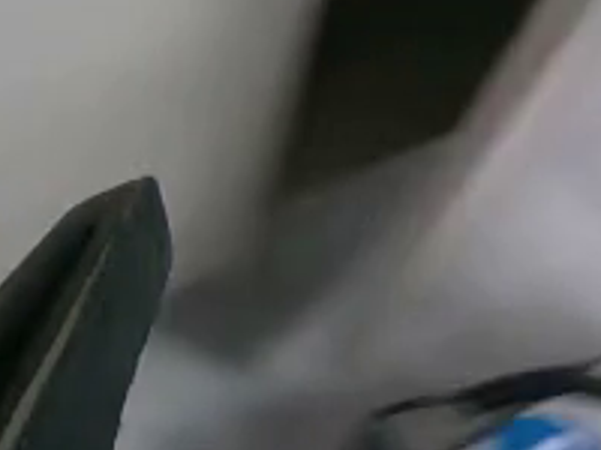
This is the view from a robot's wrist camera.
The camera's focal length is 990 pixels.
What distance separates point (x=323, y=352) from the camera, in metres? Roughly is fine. Looks like 0.84 m.
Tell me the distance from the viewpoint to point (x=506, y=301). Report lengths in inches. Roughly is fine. It's about 36 in away.
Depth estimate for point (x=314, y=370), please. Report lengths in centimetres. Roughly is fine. 84 cm or so.
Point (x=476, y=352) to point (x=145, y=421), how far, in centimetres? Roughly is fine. Looks like 29 cm.
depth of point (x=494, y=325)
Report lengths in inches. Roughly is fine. That's 35 in.
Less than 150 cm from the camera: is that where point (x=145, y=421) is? Yes
